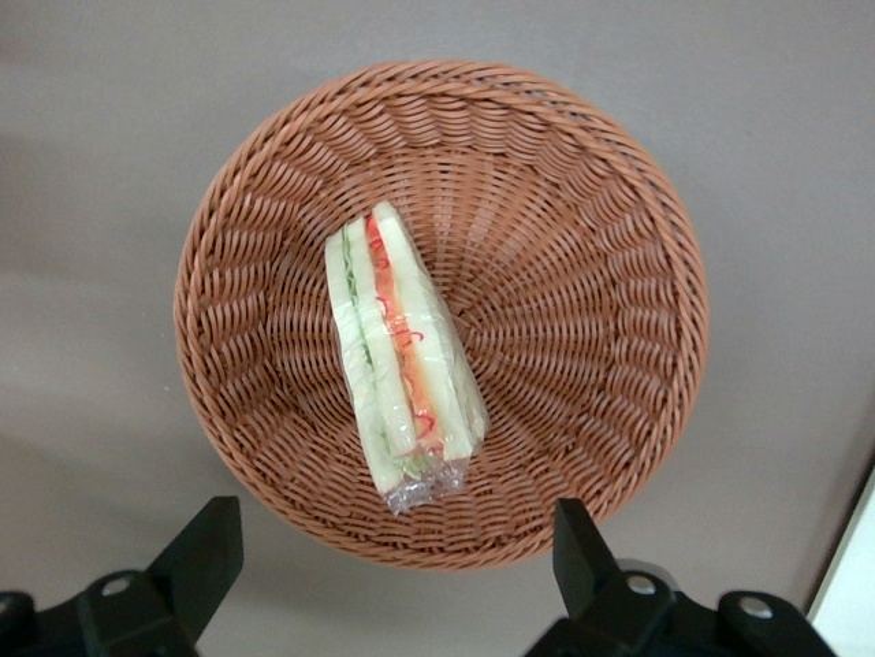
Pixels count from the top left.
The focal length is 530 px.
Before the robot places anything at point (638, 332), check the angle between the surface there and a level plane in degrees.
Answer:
64
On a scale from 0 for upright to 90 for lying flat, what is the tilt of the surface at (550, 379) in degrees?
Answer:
87
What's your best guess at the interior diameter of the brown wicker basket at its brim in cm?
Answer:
27.4
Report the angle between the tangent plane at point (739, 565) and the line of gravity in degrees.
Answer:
90
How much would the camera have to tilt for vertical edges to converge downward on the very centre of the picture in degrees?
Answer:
16
